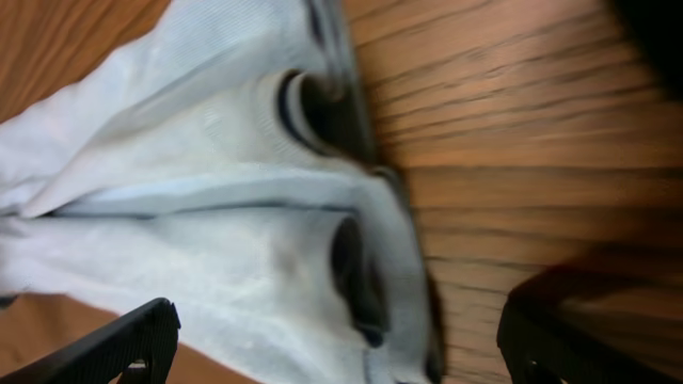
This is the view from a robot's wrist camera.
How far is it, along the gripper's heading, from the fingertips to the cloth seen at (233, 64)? 52 millimetres.
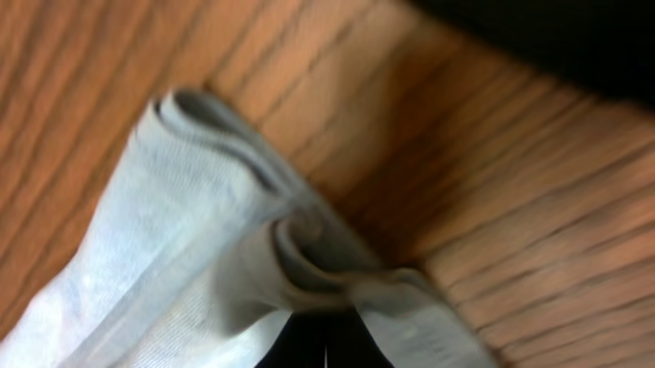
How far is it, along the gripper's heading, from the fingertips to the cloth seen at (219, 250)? 10 millimetres.
